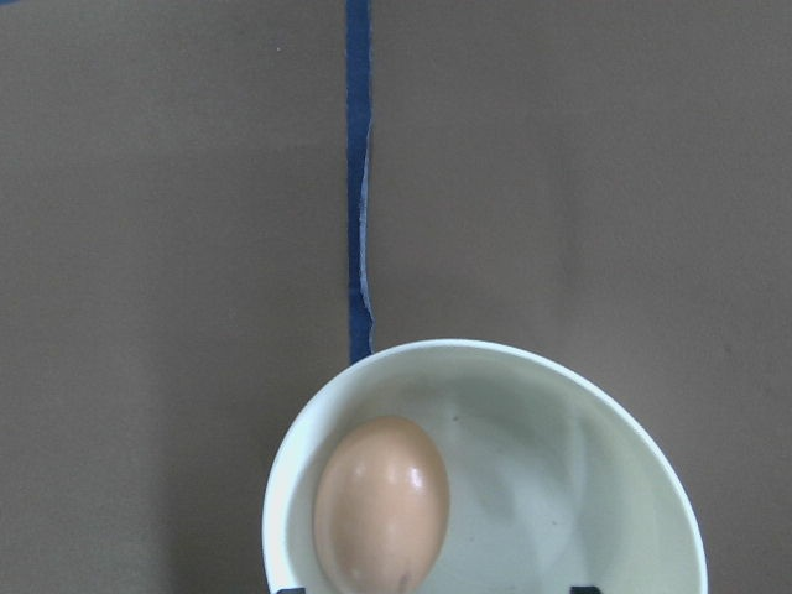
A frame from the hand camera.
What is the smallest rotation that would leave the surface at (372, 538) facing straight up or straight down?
8°
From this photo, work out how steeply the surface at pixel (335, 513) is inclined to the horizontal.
24°
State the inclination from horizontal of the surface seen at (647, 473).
71°
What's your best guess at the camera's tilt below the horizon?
73°
